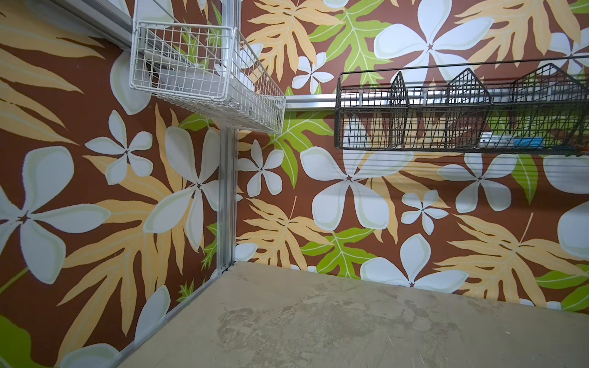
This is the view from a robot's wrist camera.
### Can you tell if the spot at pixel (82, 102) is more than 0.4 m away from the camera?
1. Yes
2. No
2

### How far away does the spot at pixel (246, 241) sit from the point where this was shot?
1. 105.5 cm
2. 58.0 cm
2

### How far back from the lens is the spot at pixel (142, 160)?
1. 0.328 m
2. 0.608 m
1

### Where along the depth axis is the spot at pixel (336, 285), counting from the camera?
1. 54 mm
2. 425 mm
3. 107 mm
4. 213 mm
2

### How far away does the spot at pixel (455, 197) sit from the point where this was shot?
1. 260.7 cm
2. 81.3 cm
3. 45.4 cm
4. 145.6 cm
3

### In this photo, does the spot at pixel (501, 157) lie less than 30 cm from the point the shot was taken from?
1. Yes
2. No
2

